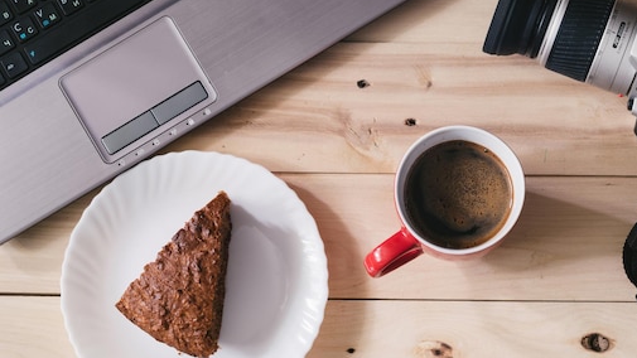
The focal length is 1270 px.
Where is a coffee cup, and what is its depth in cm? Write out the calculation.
Location: (452, 198)
Edge pixels: (371, 275), (506, 144)
Span in the image = sqrt((506 - 371)**2 + (275 - 144)**2) = 188 px
Actual span ~ 13.0 cm
Distance from the camera = focal length * actual span / span in the image = 1270 * 13.0 / 188 = 87.8 cm
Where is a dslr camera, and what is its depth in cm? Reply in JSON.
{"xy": [625, 39], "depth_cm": 86.7}
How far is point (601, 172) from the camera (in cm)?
91.0
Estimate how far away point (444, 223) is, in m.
0.885
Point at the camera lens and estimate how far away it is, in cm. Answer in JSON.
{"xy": [565, 27], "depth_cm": 87.1}
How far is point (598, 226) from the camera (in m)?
0.905
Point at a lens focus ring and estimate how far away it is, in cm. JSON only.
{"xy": [580, 32], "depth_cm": 87.0}
